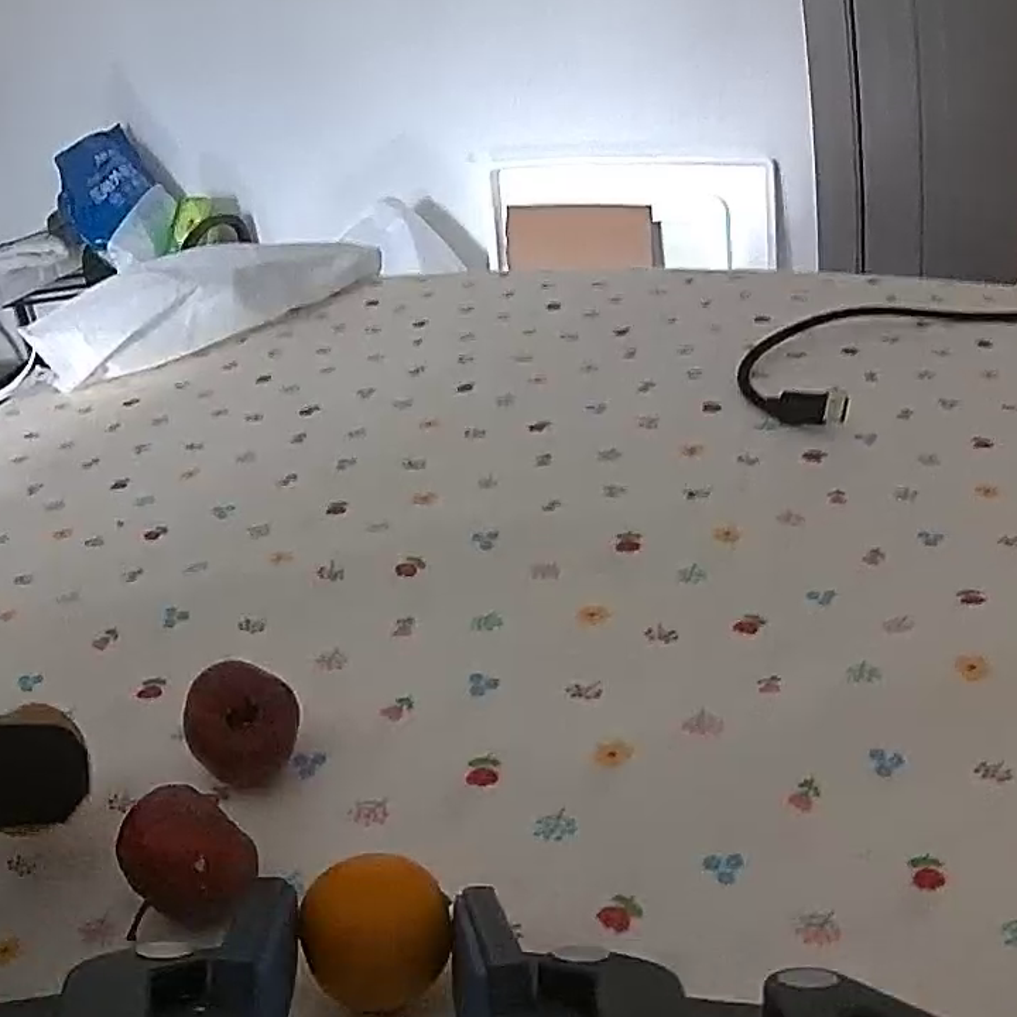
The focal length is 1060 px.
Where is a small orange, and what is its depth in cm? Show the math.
Pixel: (370, 928)
Edges: (375, 853), (375, 1013)
Size in the image = 1013 - 853 = 160 px
Actual size: about 2.1 cm
Depth = focal length * actual size / size in the image = 1060 * 2.1 / 160 = 13.9 cm
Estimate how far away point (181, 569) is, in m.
0.295
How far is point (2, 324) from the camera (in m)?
1.904
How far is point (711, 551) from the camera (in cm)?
25.5
